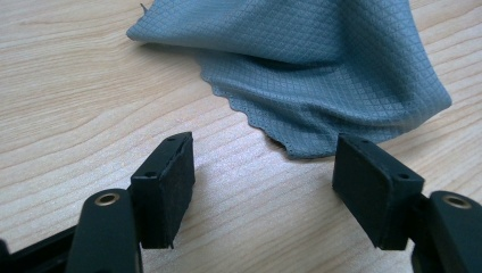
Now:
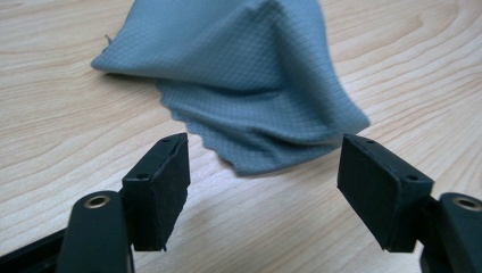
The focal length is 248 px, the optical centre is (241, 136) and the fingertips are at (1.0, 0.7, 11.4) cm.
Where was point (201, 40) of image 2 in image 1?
[253, 2]
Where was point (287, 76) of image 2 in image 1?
[349, 47]
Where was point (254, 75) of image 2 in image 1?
[310, 45]
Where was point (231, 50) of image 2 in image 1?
[287, 15]
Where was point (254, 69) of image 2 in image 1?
[310, 38]
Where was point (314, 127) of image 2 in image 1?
[385, 106]
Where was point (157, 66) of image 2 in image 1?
[200, 34]
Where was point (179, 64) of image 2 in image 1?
[224, 31]
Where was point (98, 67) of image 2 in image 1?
[134, 37]
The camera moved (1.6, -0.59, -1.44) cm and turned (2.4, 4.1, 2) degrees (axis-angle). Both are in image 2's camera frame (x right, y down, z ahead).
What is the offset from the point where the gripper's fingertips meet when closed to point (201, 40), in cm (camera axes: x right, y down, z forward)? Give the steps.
In image 1: (253, 2)
Lens distortion: small
Without the rotation = (253, 2) rotated by (-2.4, -4.1, -2) degrees = (231, 15)
Disparity in x = 231 − 201 = 30 px
Pixels from centre = 231 − 241 = -10 px
Depth = (focal length × move right − pixels from centre × move ahead) ÷ disparity = (248 × 1.6 − (-10) × (-1.44)) ÷ 30 = (396.8 − 14.4) ÷ 30 = 382.4 ÷ 30 = 12.7 cm
Right of the camera = (x − centre x) × depth ÷ focal length = (201 − 241) × 12.7 ÷ 248 = -2.0 cm
Down from the camera = (y − centre y) × depth ÷ focal length = (40 − 136) × 12.7 ÷ 248 = -4.9 cm
Offset = (right, down, depth) − fingertips = (-2.0, -4.9, 12.7) − (1.0, 0.7, 11.4) = (-3.0, -5.6, 1.3) cm
Between the fingers? no
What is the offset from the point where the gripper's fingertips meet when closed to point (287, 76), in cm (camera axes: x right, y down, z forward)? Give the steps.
In image 1: (349, 47)
Lens distortion: small
Without the rotation = (349, 47) rotated by (-2.4, -4.1, -2) degrees = (324, 58)
Disparity in x = 324 − 287 = 37 px
Pixels from centre = 324 − 241 = 83 px
Depth = (focal length × move right − pixels from centre × move ahead) ÷ disparity = (248 × 1.6 − 83 × (-1.44)) ÷ 37 = (396.8 − (-119.52)) ÷ 37 = 516.32 ÷ 37 = 14.0 cm
Right of the camera = (x − centre x) × depth ÷ focal length = (287 − 241) × 14.0 ÷ 248 = 2.6 cm
Down from the camera = (y − centre y) × depth ÷ focal length = (76 − 136) × 14.0 ÷ 248 = -3.4 cm
Offset = (right, down, depth) − fingertips = (2.6, -3.4, 14.0) − (1.0, 0.7, 11.4) = (1.6, -4.1, 2.6) cm
Between the fingers? no
